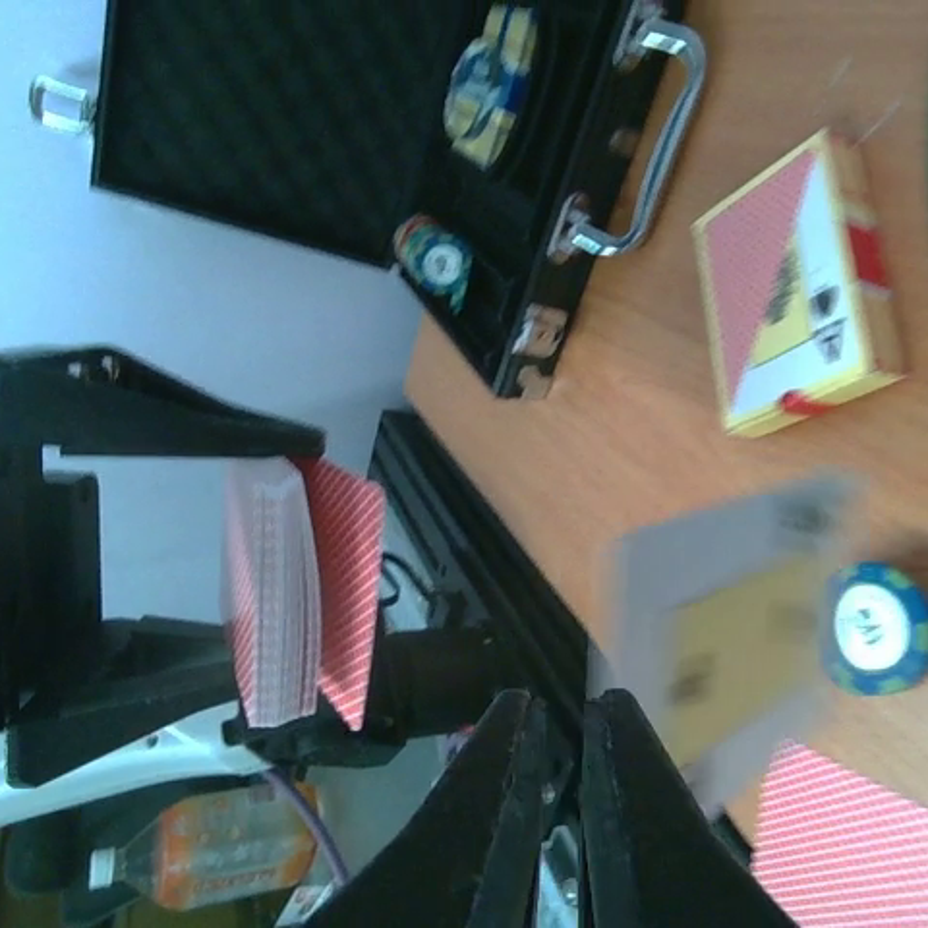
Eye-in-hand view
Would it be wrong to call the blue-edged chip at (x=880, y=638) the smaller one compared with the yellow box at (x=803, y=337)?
no

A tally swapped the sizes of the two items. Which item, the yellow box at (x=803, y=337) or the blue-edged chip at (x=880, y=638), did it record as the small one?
the yellow box

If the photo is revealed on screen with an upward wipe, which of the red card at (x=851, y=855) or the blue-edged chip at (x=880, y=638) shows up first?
the red card

